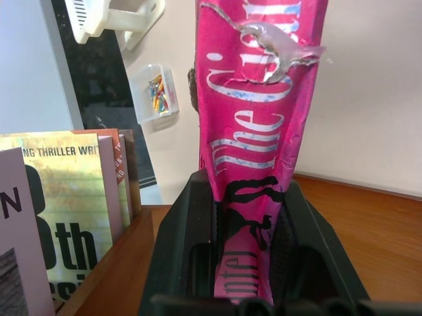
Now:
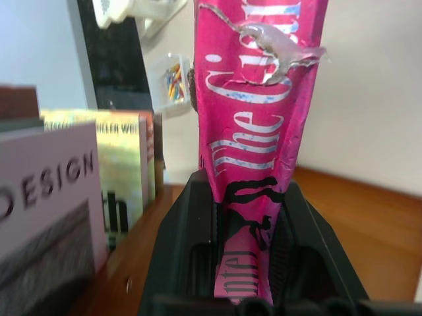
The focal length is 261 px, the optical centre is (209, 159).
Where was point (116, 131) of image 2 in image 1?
[73, 154]
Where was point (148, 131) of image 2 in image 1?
[115, 151]
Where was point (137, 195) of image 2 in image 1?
[104, 226]
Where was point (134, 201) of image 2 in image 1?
[102, 233]
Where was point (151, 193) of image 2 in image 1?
[125, 219]
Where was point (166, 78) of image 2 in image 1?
[150, 90]
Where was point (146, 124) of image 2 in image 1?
[112, 142]
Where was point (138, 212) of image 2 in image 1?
[107, 244]
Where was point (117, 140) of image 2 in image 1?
[76, 164]
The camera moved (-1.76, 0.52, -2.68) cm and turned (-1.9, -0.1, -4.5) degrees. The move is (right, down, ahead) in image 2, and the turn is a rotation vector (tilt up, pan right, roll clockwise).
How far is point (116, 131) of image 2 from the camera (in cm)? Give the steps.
Match in image 1: (73, 154)
Lens distortion: small
With the camera's turn undone = (73, 154) rotated by (1.9, 0.1, 4.5) degrees = (74, 135)
Shift in x = 74 − 116 = -42 px
Pixels from centre = 74 − 209 = -135 px
Depth = (focal length × move right − pixels from centre × move ahead) ÷ shift = (261 × (-1.76) − (-135) × (-2.68)) ÷ (-42) = (-459.36 − 361.8) ÷ (-42) = -821.16 ÷ (-42) = 19.6 cm
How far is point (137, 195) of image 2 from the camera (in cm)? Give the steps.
Match in image 1: (104, 226)
Lens distortion: small
With the camera's turn undone = (104, 226) rotated by (1.9, 0.1, 4.5) degrees = (101, 208)
Shift in x = 101 − 137 = -36 px
Pixels from centre = 101 − 209 = -108 px
Depth = (focal length × move right − pixels from centre × move ahead) ÷ shift = (261 × (-1.76) − (-108) × (-2.68)) ÷ (-36) = (-459.36 − 289.44) ÷ (-36) = -748.8 ÷ (-36) = 20.8 cm
